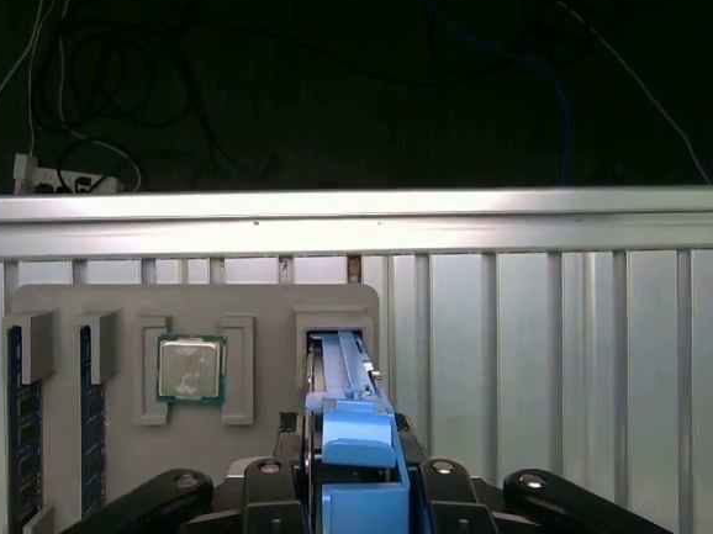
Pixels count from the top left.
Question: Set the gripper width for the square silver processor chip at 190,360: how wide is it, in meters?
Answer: 0.033 m

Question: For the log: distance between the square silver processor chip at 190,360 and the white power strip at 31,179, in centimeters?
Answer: 102.7 cm

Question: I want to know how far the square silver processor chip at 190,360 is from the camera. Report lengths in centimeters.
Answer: 26.5 cm

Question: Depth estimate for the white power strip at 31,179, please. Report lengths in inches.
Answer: 42.9 in

